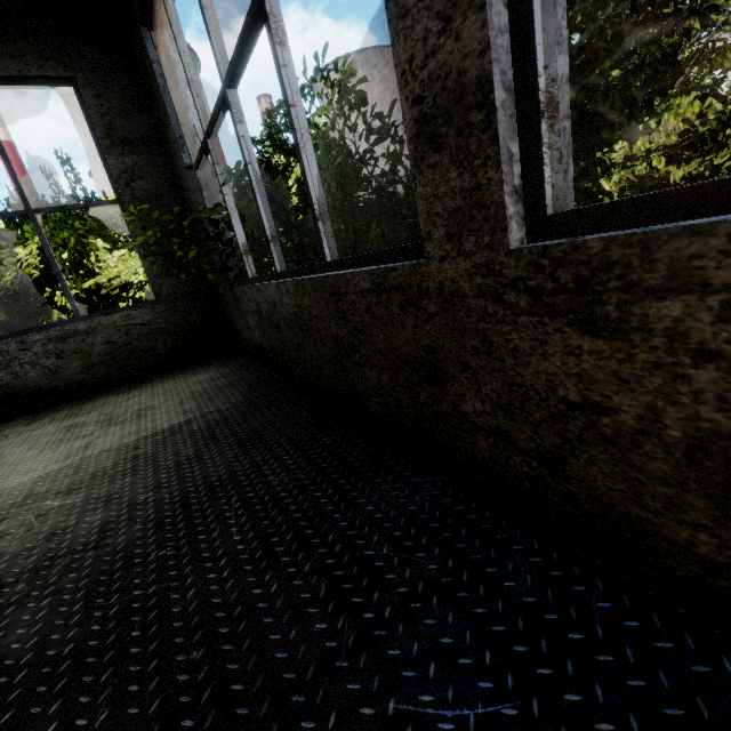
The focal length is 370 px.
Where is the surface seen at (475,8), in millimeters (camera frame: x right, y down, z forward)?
(253, -819, 838)

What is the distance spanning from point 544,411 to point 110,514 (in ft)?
6.98

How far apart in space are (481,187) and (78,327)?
17.3 ft

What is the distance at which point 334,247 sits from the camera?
2.07 meters

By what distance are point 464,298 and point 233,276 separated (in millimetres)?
3436

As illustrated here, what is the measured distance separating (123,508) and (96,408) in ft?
8.94

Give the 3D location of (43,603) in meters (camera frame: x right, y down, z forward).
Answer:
(-1.23, 0.91, 1.40)

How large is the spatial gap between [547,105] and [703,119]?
17.5 feet

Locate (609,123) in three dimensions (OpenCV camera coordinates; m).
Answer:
(2.15, -2.13, 3.22)

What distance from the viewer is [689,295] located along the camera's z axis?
27.0 inches

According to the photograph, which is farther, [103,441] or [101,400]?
[101,400]

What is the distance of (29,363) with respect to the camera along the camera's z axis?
4.38 m

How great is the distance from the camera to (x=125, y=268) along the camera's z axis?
733 centimetres

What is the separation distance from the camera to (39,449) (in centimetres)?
313

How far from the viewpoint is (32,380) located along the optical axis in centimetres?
441

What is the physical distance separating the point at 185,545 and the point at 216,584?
0.33m

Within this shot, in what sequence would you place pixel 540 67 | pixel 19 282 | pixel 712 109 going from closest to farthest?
1. pixel 540 67
2. pixel 712 109
3. pixel 19 282

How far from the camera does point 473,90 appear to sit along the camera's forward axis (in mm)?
910

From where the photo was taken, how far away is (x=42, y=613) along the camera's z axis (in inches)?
53.2

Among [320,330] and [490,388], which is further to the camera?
[320,330]

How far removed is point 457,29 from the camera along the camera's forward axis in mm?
892

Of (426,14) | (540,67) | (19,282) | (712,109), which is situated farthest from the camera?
(19,282)

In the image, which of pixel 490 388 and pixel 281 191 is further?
pixel 281 191
